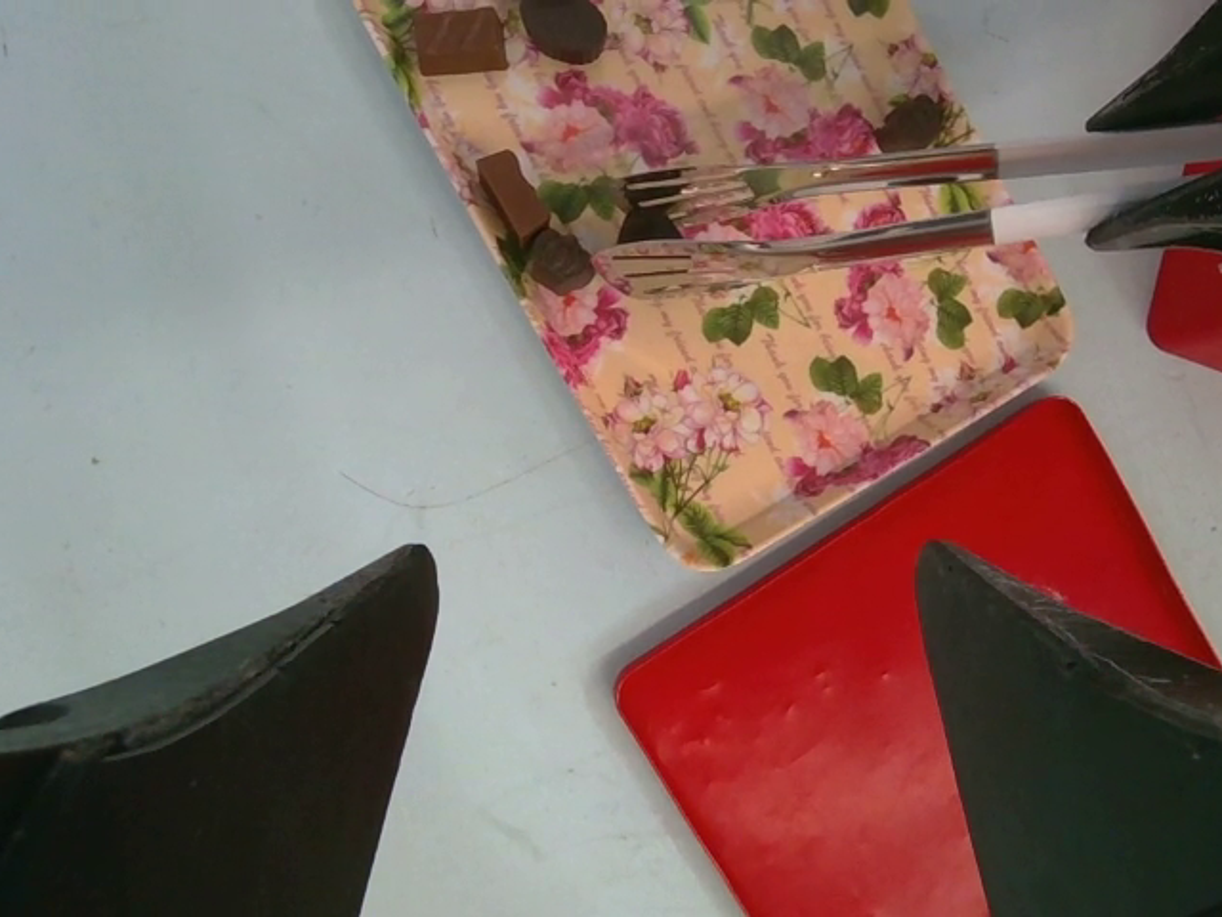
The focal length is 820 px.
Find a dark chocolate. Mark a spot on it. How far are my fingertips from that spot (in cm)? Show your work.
Where the fingertips would meet: at (673, 558), depth ~ 14.9 cm
Dark chocolate: at (482, 56), depth ~ 33.7 cm
Forward = object depth - fingertip depth = 33.7 - 14.9 = 18.8 cm
Right of the fingertips ~ -8.2 cm
Down from the fingertips ~ -18.4 cm
Distance = sqrt(forward**2 + right**2 + down**2) = sqrt(18.8**2 + (-8.2)**2 + (-18.4)**2) = 27.6 cm
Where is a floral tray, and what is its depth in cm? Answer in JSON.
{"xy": [762, 392], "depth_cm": 35.9}
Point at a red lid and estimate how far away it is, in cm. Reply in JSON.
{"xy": [779, 711], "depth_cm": 35.7}
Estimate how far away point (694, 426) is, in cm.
35.4
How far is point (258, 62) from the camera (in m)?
0.33
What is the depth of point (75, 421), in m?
0.32
